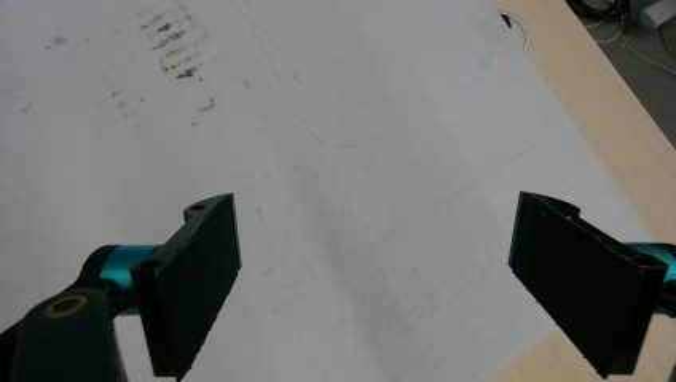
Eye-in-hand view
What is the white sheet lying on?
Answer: A light wood-coloured table.
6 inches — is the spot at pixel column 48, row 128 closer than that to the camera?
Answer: No.
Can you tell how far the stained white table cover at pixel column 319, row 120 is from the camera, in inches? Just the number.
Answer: 10.8
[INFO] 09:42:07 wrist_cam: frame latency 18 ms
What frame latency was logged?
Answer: The logged frame latency was 18 ms.
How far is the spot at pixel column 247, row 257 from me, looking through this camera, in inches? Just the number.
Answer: 9.8
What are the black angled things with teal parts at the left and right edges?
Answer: They are the gripper's fingers.
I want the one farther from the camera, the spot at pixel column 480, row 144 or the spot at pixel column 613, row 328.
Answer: spot at pixel column 480, row 144
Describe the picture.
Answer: Two black gripper fingers reach over a stained white sheet on a light wood-coloured table, with some cables visible in the top right corner.
